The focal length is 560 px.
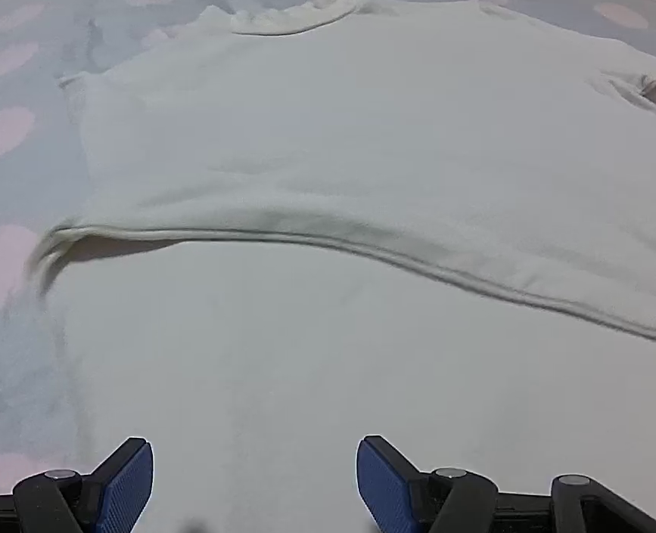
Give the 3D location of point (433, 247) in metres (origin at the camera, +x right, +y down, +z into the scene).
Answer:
(0.053, -0.010, 0.279)

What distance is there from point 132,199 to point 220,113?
105mm

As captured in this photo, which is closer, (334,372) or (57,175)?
(334,372)

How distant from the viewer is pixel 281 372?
0.230 meters

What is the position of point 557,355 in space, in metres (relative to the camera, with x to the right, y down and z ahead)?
(0.104, 0.038, 0.238)

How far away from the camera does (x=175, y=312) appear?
0.248 metres

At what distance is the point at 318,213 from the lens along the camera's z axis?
0.287 meters

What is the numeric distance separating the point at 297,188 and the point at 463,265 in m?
0.098

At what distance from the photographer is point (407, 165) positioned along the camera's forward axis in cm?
32.3

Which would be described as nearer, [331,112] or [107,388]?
[107,388]

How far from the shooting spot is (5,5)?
589mm

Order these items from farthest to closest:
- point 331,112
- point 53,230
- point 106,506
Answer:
point 331,112 → point 53,230 → point 106,506

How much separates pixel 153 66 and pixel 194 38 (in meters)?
0.052

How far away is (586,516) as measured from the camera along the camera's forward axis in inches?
3.37

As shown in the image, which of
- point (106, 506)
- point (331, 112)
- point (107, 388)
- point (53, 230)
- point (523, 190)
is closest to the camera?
point (106, 506)

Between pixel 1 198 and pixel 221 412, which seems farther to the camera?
pixel 1 198

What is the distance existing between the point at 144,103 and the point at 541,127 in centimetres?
27.1

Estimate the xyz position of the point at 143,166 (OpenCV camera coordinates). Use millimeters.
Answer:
(-105, -59, 311)

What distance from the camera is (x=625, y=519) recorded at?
0.258 ft

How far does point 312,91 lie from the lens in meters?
0.381

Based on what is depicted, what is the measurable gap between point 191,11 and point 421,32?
0.224 meters

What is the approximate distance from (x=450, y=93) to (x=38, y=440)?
0.337 metres

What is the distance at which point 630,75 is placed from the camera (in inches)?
16.32
